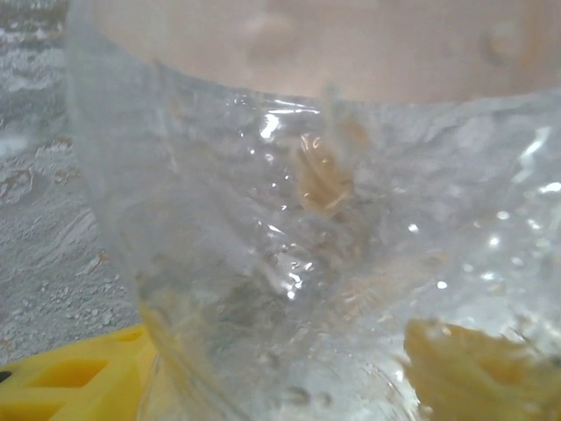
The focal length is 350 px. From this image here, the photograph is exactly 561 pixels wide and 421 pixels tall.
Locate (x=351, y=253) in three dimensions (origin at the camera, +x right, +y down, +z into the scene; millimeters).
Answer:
(36, 22, 185)

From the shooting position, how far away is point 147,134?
196mm

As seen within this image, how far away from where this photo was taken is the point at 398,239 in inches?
7.31

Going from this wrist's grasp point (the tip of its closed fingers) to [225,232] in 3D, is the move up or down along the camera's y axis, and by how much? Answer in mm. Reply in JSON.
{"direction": "up", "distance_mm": 23}

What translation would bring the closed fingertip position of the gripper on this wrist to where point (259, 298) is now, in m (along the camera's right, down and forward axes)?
(-0.015, 0.011, 0.088)

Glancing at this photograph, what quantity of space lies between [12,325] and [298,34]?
226mm

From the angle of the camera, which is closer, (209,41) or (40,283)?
(40,283)

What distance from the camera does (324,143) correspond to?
19.4 centimetres

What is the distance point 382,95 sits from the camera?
0.655 feet

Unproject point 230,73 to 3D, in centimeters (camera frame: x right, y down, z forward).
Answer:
(-3.1, -8.0, 20.0)

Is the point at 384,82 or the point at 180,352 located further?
the point at 384,82

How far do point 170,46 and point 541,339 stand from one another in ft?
0.86

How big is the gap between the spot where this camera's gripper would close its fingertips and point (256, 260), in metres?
0.09

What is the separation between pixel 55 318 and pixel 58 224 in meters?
0.05

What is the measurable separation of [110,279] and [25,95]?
12.3 centimetres

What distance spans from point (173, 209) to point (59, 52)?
0.12 metres

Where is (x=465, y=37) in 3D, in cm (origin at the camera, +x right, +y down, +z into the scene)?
(10.9, -10.5, 20.5)

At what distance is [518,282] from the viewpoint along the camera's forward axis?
0.18m

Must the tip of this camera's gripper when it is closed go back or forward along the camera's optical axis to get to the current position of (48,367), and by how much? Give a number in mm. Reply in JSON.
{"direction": "back", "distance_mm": 22}

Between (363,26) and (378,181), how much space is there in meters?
0.10

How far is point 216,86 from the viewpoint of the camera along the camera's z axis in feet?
0.65

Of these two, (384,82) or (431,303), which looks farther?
(384,82)

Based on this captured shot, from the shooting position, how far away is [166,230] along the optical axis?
0.614ft

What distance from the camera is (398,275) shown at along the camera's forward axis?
0.18 m

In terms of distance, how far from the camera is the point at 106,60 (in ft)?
0.67
